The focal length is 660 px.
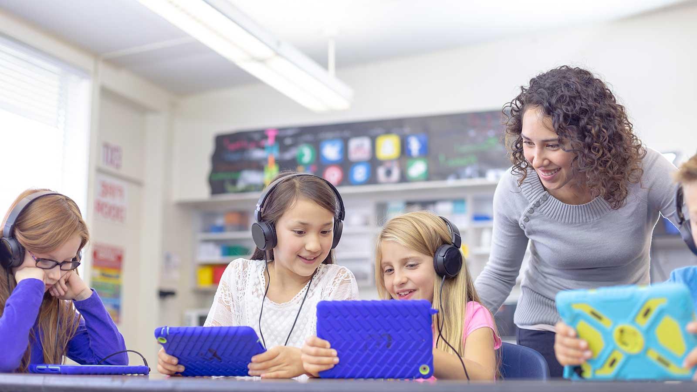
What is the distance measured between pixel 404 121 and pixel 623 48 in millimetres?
1524

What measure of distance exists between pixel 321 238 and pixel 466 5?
8.73 ft

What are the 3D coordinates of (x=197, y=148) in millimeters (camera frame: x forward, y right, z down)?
(5355, -1234, -389)

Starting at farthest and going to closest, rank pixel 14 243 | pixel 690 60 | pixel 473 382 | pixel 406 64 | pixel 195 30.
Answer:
pixel 406 64 > pixel 690 60 > pixel 195 30 > pixel 14 243 > pixel 473 382

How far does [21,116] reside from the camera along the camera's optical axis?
155 inches

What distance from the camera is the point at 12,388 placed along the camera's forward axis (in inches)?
45.3

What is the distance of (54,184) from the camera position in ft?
13.7

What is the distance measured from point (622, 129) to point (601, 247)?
288mm

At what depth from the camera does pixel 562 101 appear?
1494 mm

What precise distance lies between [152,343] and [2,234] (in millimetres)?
3506

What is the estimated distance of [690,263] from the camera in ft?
13.0

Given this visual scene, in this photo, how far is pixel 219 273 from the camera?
5.14m

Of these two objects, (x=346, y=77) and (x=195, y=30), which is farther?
(x=346, y=77)

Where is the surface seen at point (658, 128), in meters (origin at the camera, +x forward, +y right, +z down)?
(4.15, 1.96, -0.43)

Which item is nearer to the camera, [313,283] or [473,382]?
[473,382]

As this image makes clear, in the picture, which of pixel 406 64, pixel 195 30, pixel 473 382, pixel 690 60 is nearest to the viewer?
pixel 473 382

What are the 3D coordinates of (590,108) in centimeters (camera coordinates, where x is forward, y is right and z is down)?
(150, 55, -20)

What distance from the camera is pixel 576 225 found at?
1630mm

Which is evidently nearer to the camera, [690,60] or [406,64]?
[690,60]

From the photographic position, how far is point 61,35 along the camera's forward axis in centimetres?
416

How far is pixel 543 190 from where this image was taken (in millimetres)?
1668

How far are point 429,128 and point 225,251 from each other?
6.08 ft

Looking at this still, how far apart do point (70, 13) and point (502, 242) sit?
3155 millimetres
